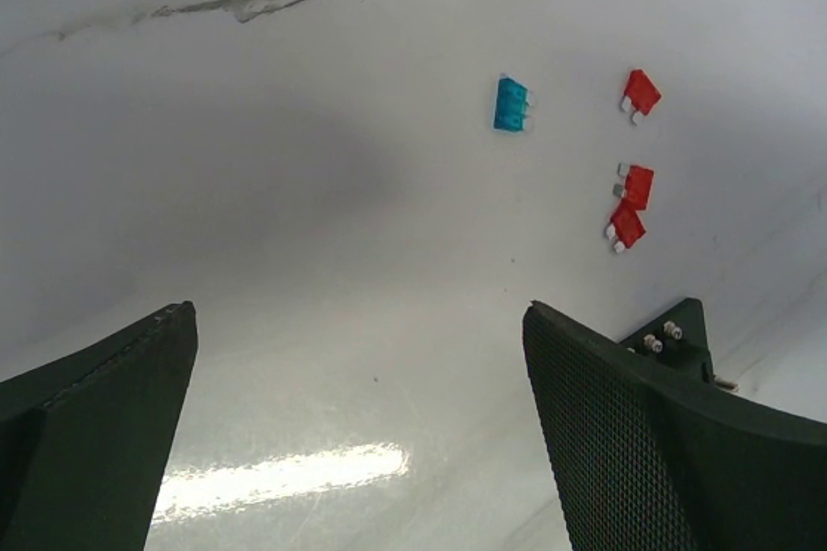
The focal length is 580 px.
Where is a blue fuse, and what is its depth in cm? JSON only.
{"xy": [515, 101], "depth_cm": 22.0}
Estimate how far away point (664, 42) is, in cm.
26.6
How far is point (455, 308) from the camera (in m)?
0.216
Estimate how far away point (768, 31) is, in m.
0.309
